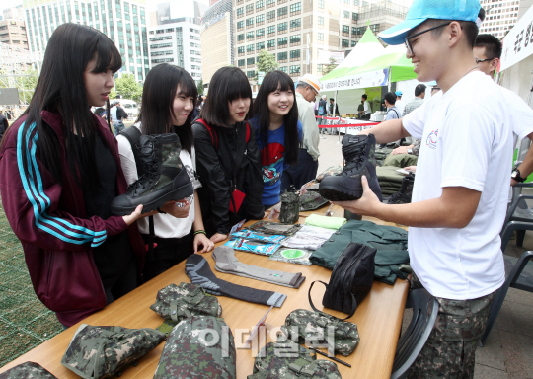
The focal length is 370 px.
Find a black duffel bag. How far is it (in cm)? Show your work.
Pixel: (348, 279)
Endpoints: (332, 308), (368, 246)
Size in the image = √((368 − 332)² + (308 − 246)²) = 72 px
Physical size ≈ 22.2 cm
Distance from the camera = focal length × physical size / size in the image = 370 × 22.2 / 72 = 114.1 cm
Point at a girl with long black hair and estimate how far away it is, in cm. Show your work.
Pixel: (162, 120)
Endpoints: (164, 63), (174, 265)
Size in the image = √((174 − 164)² + (265 − 63)²) = 202 px
Physical size ≈ 77.4 cm
Distance from the camera = focal length × physical size / size in the image = 370 × 77.4 / 202 = 141.8 cm
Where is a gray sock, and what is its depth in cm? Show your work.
Pixel: (226, 287)
Endpoints: (186, 267), (280, 306)
Size in the image = √((280 − 186)² + (306 − 267)²) = 102 px
Physical size ≈ 34.3 cm
Distance from the camera = focal length × physical size / size in the image = 370 × 34.3 / 102 = 124.4 cm
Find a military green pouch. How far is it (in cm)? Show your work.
Pixel: (322, 331)
Endpoints: (285, 320), (358, 341)
Size in the image = √((358 − 285)² + (341 − 320)²) = 76 px
Physical size ≈ 20.6 cm
Distance from the camera = focal length × physical size / size in the image = 370 × 20.6 / 76 = 100.3 cm
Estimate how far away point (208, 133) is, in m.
1.674
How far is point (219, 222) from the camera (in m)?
1.638
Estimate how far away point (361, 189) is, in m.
1.034
